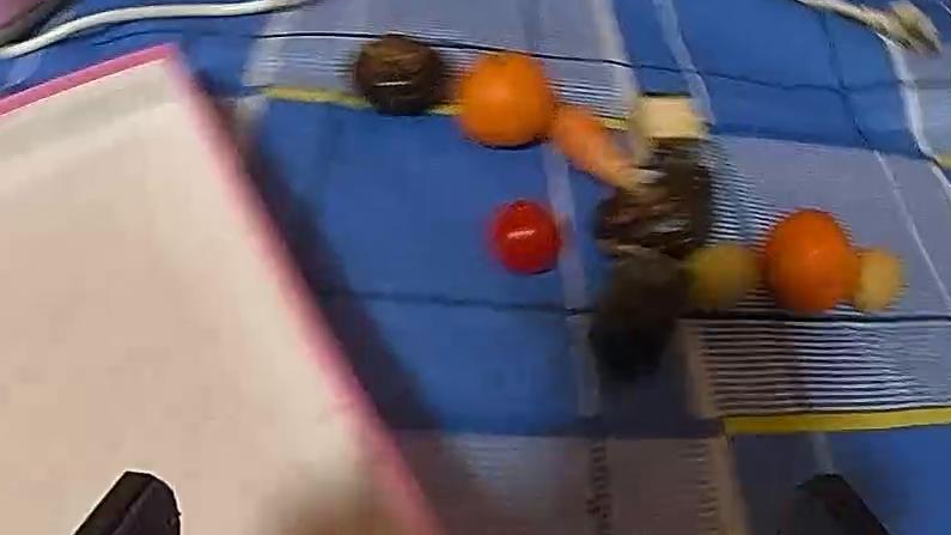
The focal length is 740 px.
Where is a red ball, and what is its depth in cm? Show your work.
Pixel: (524, 233)
Endpoints: (525, 200), (525, 273)
Apparent size = 273 − 200 = 73 px
Actual size ≈ 2.5 cm
Distance from the camera = focal length × actual size ÷ apparent size = 740 × 2.5 ÷ 73 = 25.3 cm
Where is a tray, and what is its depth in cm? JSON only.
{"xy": [53, 293], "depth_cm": 23.0}
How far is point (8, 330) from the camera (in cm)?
21.8
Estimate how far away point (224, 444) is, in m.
0.20
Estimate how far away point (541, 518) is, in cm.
20.2
